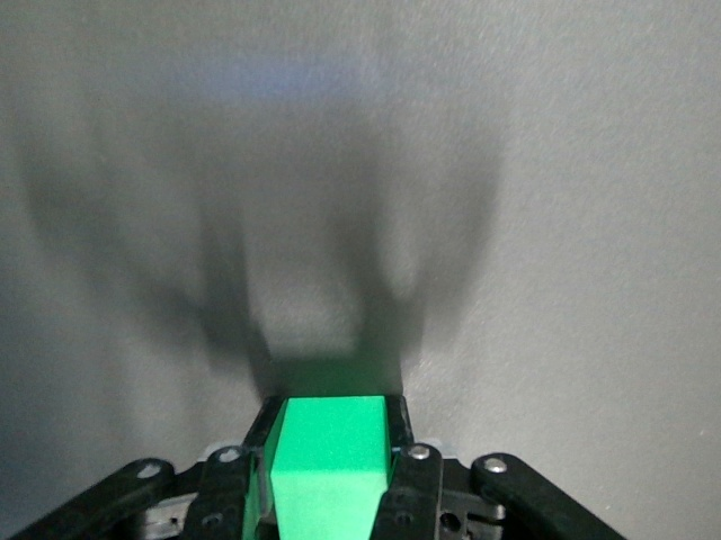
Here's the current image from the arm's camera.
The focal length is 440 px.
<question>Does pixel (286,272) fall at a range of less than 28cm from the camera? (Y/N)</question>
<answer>Y</answer>
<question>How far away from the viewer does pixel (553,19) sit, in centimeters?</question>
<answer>approx. 11.2cm</answer>
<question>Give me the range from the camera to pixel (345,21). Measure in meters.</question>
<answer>approx. 0.112m</answer>
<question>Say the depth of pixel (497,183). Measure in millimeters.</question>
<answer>approx. 128mm</answer>
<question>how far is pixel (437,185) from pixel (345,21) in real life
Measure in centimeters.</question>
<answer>approx. 5.0cm</answer>
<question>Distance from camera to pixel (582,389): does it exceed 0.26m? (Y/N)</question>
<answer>N</answer>
